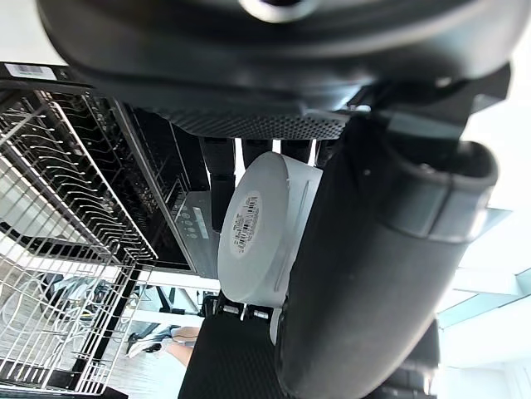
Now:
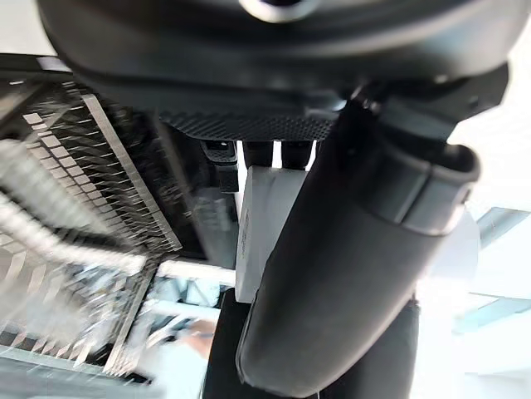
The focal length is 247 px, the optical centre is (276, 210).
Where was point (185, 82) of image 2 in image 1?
on the gripper
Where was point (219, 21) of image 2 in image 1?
on the gripper
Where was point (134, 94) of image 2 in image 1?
on the gripper
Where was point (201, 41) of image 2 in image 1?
on the gripper
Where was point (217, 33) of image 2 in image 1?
on the gripper
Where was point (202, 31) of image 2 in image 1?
on the gripper
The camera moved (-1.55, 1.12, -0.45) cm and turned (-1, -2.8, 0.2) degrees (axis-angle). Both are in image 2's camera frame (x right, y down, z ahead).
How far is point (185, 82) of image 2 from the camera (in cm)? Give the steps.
In image 1: it moves with the camera, so can't triangulate
Estimated depth ≈ 4.5 cm
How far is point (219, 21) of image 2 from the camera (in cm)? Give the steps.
In image 1: it moves with the camera, so can't triangulate
Estimated depth ≈ 3.7 cm
